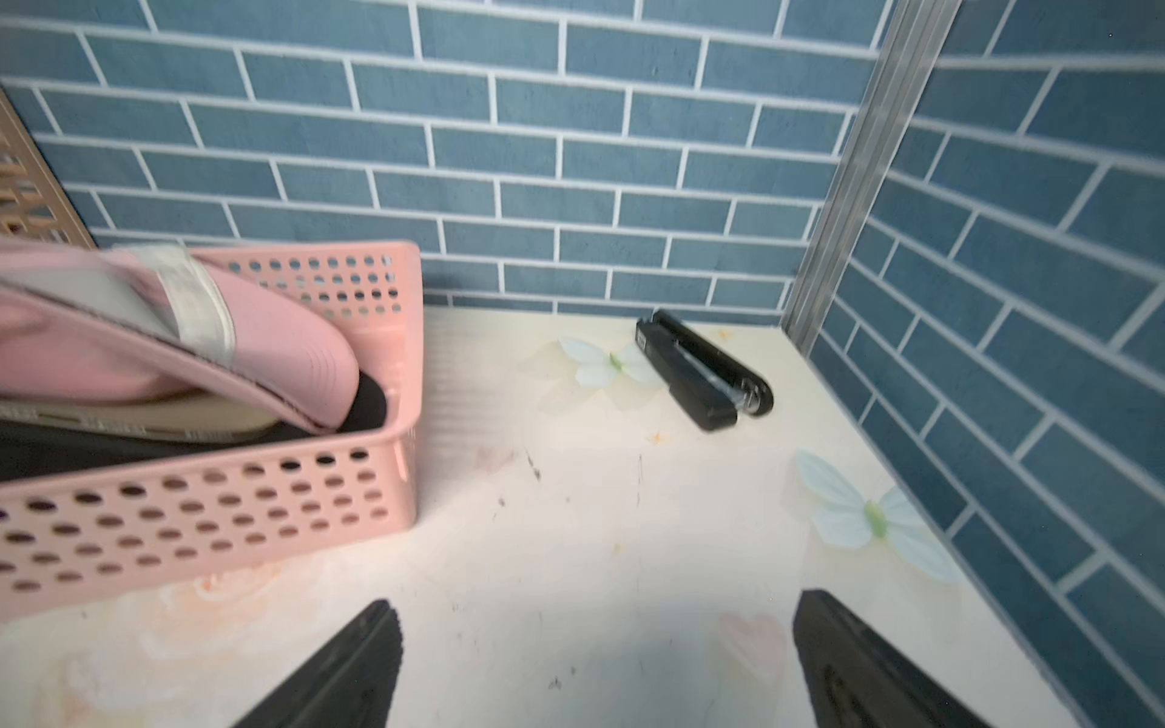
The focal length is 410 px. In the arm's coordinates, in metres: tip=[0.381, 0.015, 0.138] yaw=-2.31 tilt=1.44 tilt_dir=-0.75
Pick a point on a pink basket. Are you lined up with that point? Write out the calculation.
Pink basket: pixel (107, 532)
Where the gripper would land if it went straight down: below the image
Gap right in the image: about -0.216 m
Gap up in the image: about 0.067 m
Image right, in the arm's axes = (cos(yaw), sin(yaw)) = (cos(-2.31), sin(-2.31)) = (-0.674, -0.739)
Image up, in the arm's axes = (-sin(yaw), cos(yaw)) = (0.739, -0.674)
Move = gap right * image right + gap up * image up = -0.216 * (-0.674, -0.739) + 0.067 * (0.739, -0.674) = (0.195, 0.114) m
New position = tip + move = (0.381, 0.015) + (0.195, 0.114) = (0.576, 0.129) m
Distance to move = sqrt(0.195^2 + 0.114^2) = 0.226 m
Lined up (within 0.02 m)? 0.226 >= 0.02, so no
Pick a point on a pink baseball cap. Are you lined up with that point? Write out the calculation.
Pink baseball cap: pixel (240, 344)
Where the gripper would land if it went straight down: below the image
Gap right in the image: about -0.242 m
Gap up in the image: about 0.199 m
Image right, in the arm's axes = (cos(yaw), sin(yaw)) = (cos(-2.31), sin(-2.31)) = (-0.674, -0.739)
Image up, in the arm's axes = (-sin(yaw), cos(yaw)) = (0.739, -0.674)
Move = gap right * image right + gap up * image up = -0.242 * (-0.674, -0.739) + 0.199 * (0.739, -0.674) = (0.310, 0.045) m
New position = tip + move = (0.381, 0.015) + (0.310, 0.045) = (0.691, 0.060) m
Distance to move = sqrt(0.310^2 + 0.045^2) = 0.313 m
Lined up (within 0.02 m)? 0.313 >= 0.02, so no
